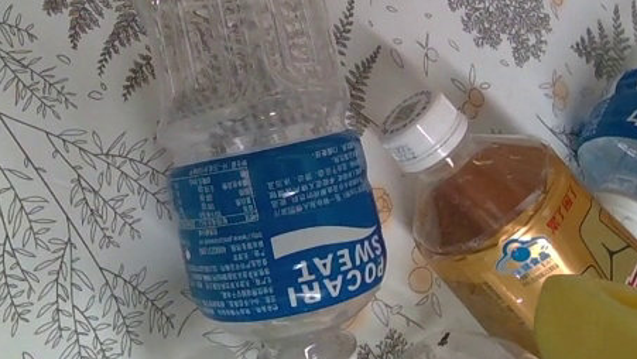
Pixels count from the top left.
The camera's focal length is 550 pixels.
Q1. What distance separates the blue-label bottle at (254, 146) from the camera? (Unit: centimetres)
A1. The depth of the blue-label bottle at (254, 146) is 15.4 centimetres.

